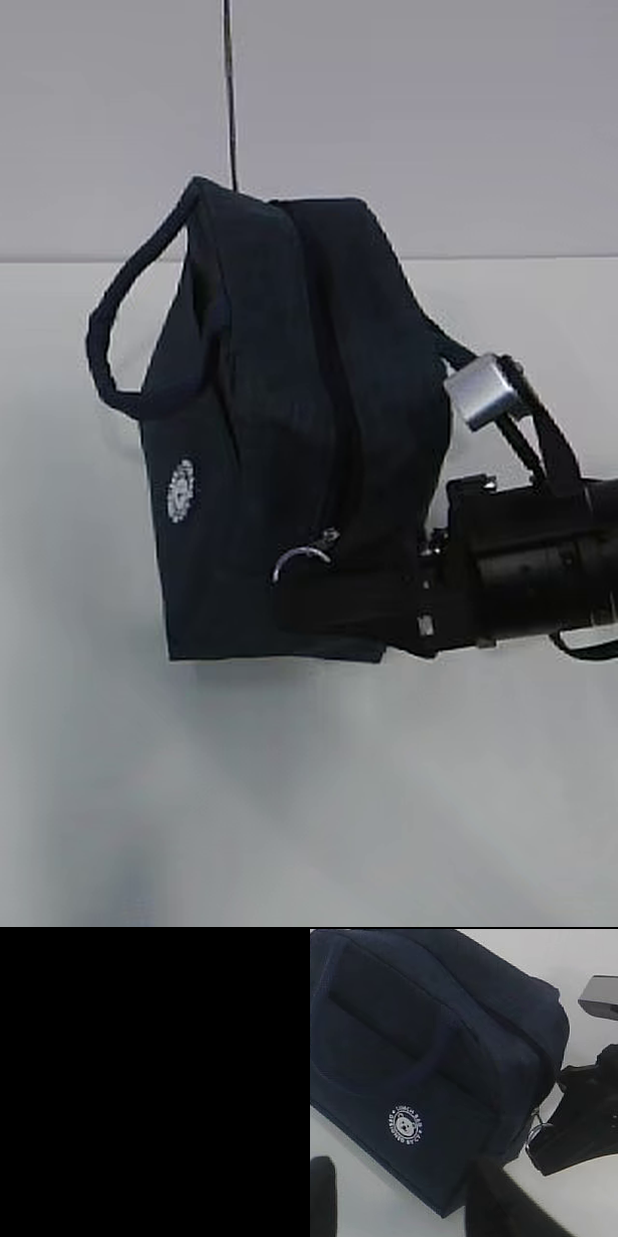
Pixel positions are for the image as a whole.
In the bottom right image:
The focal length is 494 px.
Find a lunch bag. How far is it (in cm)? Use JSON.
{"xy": [413, 1058], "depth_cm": 38.6}
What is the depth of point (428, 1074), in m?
0.383
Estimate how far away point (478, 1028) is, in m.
0.348
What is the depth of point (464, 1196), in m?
0.419
